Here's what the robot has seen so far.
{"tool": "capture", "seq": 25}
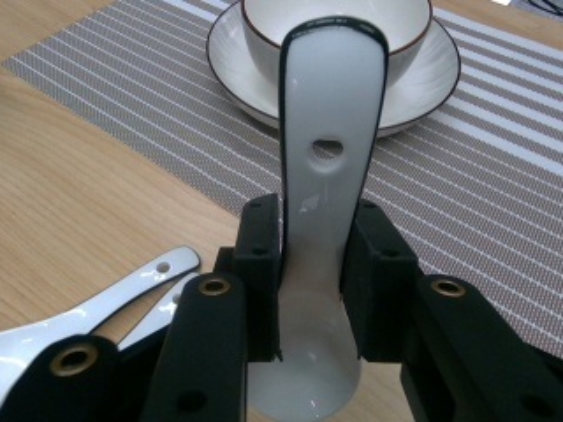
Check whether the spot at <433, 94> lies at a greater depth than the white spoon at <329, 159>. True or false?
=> true
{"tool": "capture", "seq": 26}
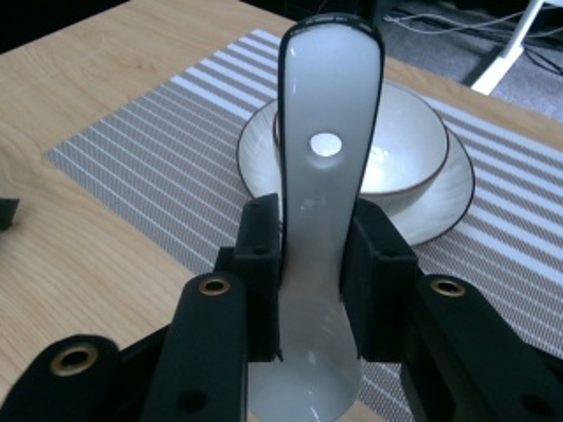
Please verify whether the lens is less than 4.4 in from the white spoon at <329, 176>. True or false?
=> true
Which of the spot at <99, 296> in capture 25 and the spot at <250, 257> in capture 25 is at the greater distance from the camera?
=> spot at <99, 296> in capture 25
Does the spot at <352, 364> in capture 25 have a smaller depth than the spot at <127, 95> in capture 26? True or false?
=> true
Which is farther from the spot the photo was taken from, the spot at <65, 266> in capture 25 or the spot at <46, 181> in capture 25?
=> spot at <46, 181> in capture 25
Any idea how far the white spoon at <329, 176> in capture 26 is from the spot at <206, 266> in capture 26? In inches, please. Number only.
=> 7.8
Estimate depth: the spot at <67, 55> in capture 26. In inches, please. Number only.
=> 17.0
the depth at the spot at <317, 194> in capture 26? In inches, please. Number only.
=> 3.4
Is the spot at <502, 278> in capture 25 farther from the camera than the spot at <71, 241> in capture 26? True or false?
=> false
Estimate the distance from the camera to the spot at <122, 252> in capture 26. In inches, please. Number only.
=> 10.7
